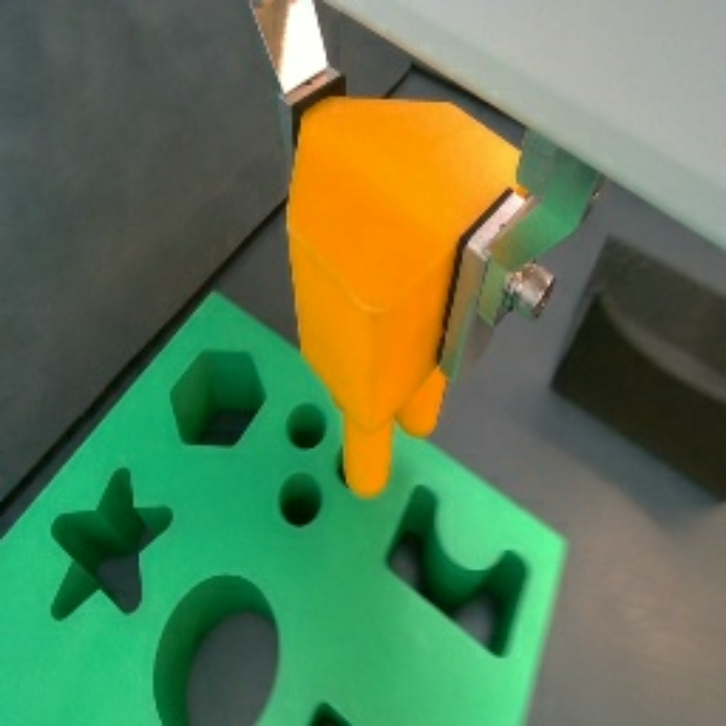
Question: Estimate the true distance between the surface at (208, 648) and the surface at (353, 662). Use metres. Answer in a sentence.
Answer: The Euclidean distance from the surface at (208, 648) to the surface at (353, 662) measures 0.089 m.

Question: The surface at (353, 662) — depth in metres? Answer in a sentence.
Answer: In camera coordinates, the surface at (353, 662) has a depth of 0.189 m.

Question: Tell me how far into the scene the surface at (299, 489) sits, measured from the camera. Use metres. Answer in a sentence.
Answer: The surface at (299, 489) sits 0.235 m from the camera.

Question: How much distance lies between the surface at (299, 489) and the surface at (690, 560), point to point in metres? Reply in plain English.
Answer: Straight-line distance, the surface at (299, 489) to the surface at (690, 560): 0.237 m.

